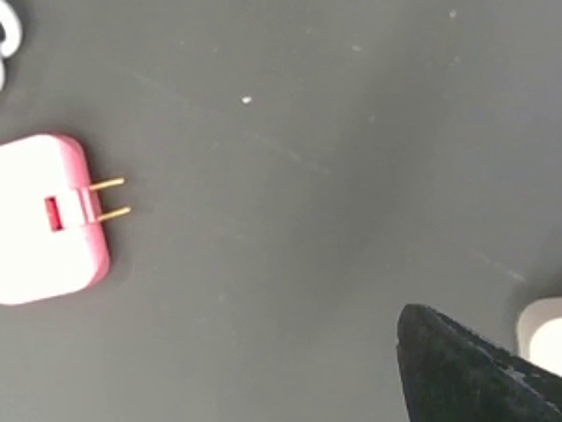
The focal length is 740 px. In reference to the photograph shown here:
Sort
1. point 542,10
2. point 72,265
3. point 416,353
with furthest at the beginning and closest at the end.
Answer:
1. point 72,265
2. point 542,10
3. point 416,353

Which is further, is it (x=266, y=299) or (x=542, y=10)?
(x=266, y=299)

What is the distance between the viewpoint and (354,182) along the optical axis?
0.281m

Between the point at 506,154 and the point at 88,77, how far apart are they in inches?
6.46

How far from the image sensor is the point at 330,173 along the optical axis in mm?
282

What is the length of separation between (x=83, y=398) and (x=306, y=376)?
98mm

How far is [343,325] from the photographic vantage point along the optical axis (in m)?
0.286

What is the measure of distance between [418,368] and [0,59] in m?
0.227

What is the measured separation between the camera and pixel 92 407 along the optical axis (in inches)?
12.17

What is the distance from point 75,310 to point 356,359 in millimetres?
119

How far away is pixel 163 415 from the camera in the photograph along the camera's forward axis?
30.3cm

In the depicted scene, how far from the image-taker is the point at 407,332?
0.484ft

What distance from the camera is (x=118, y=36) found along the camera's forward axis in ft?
0.961

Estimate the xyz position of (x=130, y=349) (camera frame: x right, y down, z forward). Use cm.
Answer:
(-6.4, 5.8, 30.3)

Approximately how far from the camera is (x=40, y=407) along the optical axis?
31.4 centimetres

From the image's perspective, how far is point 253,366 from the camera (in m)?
0.294

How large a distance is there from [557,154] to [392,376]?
9.9 centimetres

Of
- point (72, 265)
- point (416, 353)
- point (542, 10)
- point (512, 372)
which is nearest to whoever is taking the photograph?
point (512, 372)

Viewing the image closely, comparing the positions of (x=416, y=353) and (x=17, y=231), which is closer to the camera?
(x=416, y=353)

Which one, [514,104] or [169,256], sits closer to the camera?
[514,104]

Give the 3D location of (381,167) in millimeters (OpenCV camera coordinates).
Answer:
(36, -16, 278)

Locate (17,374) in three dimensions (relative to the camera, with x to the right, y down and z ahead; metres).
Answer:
(-0.117, 0.073, 0.315)

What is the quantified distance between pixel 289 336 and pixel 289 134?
0.079m
